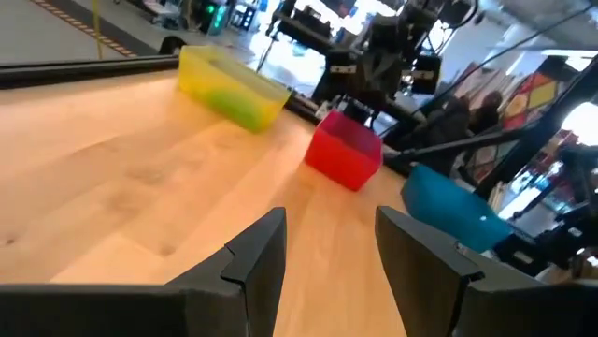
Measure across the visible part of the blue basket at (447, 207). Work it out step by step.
True size ≈ 20.0 cm
Edge pixels: (405, 184), (505, 238)
Apparent size = √((505 - 405)² + (238 - 184)²) = 114 px
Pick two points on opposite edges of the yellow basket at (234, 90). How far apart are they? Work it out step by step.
True size ≈ 18.8 cm
Edge pixels: (180, 55), (277, 114)
Apparent size = √((277 - 180)² + (114 - 55)²) = 114 px
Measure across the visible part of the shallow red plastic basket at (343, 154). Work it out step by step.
True size ≈ 11.9 cm
Edge pixels: (314, 133), (377, 169)
Apparent size = √((377 - 314)² + (169 - 133)²) = 73 px
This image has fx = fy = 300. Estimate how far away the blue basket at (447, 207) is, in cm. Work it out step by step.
Depth = focal length · true size / apparent size = 300 · 20.0 / 114 = 52.6 cm
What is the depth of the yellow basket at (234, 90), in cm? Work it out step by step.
Depth = focal length · true size / apparent size = 300 · 18.8 / 114 = 49.5 cm
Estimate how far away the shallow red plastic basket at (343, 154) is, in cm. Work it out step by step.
Depth = focal length · true size / apparent size = 300 · 11.9 / 73 = 48.9 cm
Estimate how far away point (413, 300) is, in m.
0.078
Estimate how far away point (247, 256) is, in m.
0.068
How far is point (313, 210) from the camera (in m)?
0.396
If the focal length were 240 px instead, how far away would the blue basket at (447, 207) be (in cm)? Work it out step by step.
Depth = focal length · true size / apparent size = 240 · 20.0 / 114 = 42.1 cm
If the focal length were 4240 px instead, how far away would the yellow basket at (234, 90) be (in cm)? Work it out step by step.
Depth = focal length · true size / apparent size = 4240 · 18.8 / 114 = 699.2 cm
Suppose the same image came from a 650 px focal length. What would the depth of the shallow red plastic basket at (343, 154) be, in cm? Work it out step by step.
Depth = focal length · true size / apparent size = 650 · 11.9 / 73 = 106.0 cm
